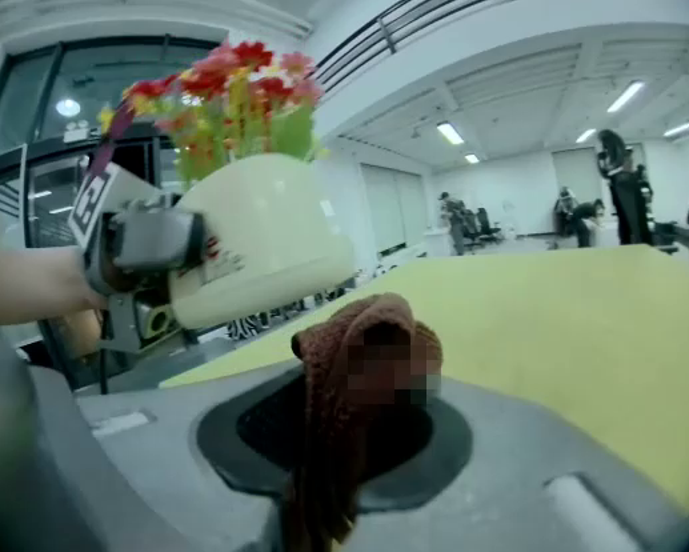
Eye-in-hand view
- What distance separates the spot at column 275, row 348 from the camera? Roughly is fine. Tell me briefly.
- Close to 0.4 meters.
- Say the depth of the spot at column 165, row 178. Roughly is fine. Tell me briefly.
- Close to 1.8 meters.
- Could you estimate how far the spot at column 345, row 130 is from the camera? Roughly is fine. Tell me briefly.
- 2.5 meters.
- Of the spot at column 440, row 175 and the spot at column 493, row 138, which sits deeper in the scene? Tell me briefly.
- The spot at column 440, row 175 is the more distant one.
